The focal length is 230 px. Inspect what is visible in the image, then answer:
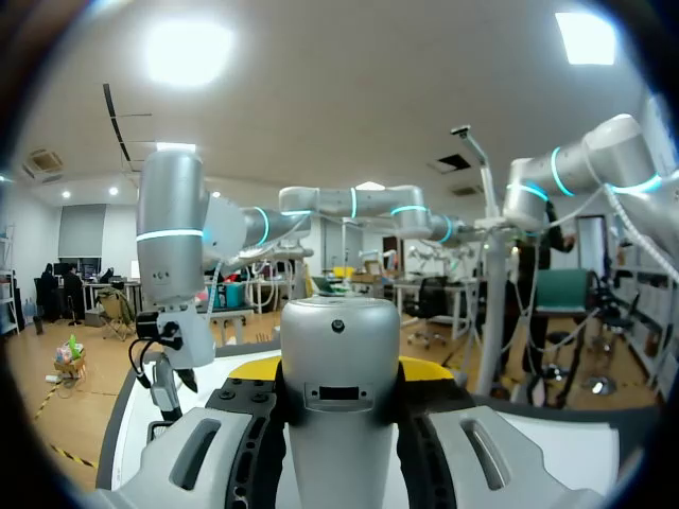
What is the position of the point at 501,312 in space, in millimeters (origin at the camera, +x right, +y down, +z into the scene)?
(729, 232, 848)

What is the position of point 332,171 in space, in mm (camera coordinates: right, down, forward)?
(-206, -1511, 3500)

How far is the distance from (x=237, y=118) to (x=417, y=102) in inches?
74.98

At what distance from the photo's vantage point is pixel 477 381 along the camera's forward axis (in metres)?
0.916

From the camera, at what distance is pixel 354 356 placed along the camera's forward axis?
2.99 inches

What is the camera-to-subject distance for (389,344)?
8.3 centimetres

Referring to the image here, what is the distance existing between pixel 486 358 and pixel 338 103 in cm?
240.0

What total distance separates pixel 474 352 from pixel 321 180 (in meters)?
3.624

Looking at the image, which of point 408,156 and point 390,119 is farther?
point 408,156

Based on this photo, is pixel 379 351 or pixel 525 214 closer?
pixel 379 351

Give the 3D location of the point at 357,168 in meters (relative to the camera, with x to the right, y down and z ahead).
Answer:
(0.191, -1.517, 3.383)

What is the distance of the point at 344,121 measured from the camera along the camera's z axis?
215.7cm

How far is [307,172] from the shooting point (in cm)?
349.6

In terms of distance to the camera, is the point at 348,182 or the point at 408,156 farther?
the point at 348,182

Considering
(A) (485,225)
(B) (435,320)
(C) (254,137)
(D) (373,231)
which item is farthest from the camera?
(D) (373,231)

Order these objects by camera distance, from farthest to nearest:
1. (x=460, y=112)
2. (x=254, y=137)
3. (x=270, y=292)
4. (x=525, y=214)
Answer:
(x=270, y=292) → (x=254, y=137) → (x=460, y=112) → (x=525, y=214)

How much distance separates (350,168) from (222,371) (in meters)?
3.447

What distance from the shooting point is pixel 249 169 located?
320.2 cm

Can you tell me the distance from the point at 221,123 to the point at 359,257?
13.619ft

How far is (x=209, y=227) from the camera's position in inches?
11.78

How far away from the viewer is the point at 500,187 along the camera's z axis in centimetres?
342.6

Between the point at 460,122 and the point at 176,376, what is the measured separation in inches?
116.11

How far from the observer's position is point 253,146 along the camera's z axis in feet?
8.344
